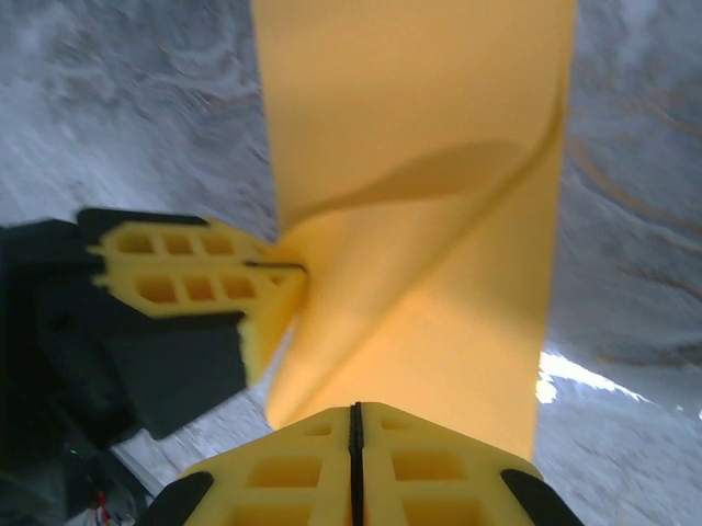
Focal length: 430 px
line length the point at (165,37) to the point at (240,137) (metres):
0.061
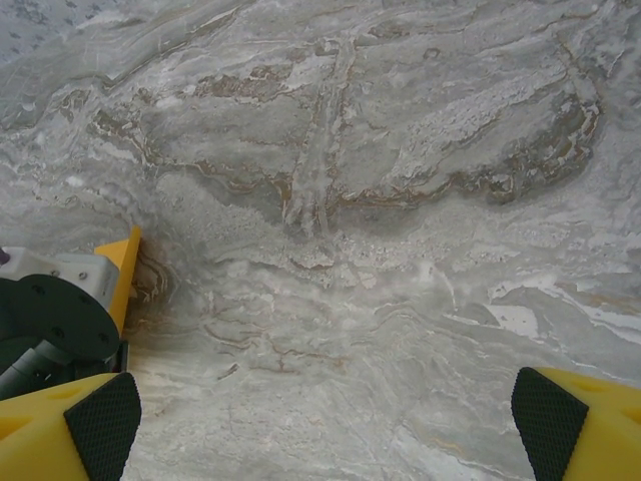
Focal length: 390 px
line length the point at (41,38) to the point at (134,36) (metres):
0.202
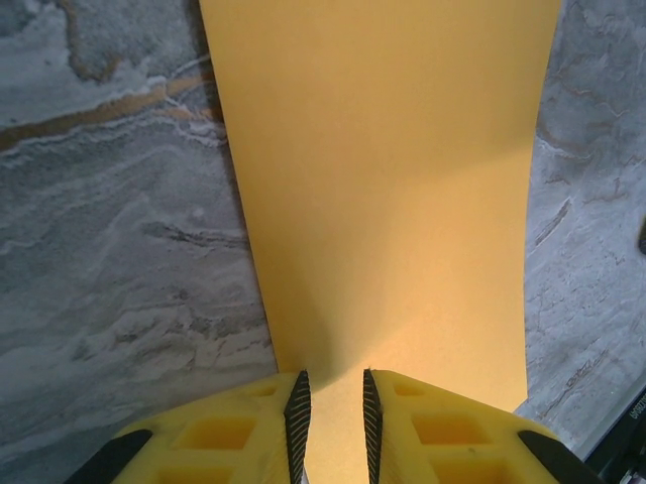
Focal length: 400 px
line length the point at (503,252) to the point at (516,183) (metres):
0.023
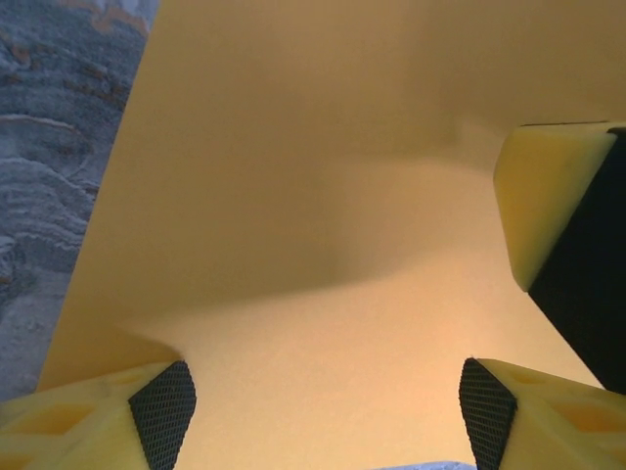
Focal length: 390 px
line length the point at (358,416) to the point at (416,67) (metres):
0.110
